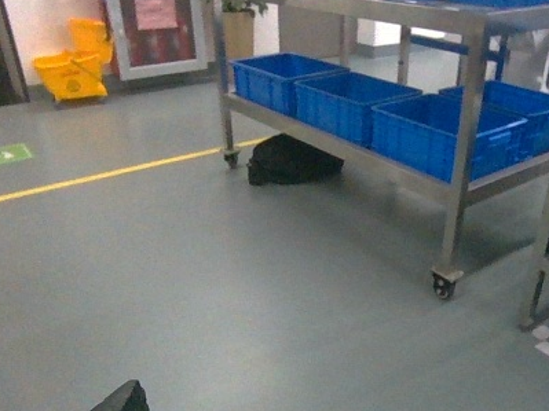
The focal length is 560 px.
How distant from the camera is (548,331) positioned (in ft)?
5.260

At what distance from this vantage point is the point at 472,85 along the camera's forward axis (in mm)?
1478

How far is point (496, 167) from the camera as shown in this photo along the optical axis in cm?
174.3

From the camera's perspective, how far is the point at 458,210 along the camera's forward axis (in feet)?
5.389

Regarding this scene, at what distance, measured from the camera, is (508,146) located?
1745 mm

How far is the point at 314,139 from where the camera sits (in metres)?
2.210

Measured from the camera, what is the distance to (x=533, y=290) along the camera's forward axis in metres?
1.552

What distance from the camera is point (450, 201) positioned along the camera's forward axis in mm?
1652
